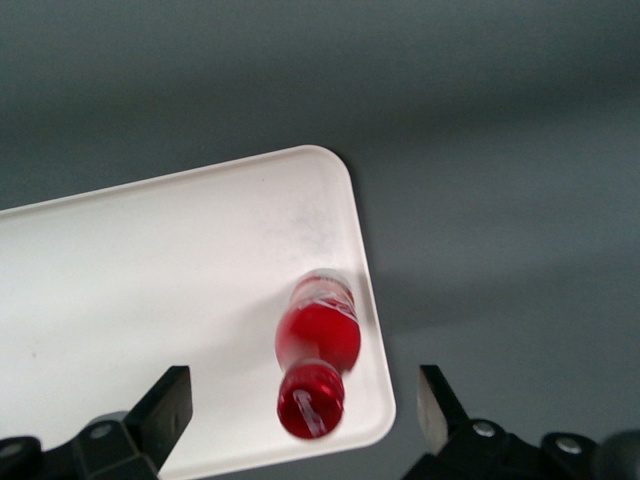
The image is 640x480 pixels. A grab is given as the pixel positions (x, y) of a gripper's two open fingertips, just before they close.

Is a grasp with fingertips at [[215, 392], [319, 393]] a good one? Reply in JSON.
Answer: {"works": false, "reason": "finger_hits_object"}

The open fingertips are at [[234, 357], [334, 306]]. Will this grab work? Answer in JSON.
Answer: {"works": false, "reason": "slips"}

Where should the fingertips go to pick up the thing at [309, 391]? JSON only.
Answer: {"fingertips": [[259, 376], [363, 382]]}

